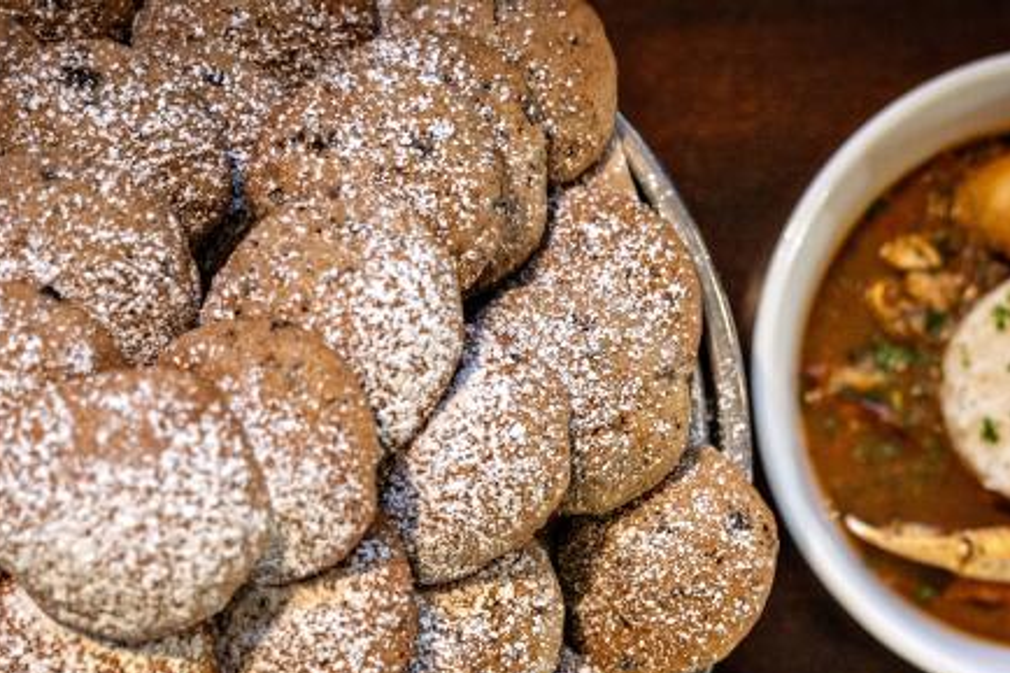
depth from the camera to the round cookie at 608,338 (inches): 22
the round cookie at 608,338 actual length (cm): 8
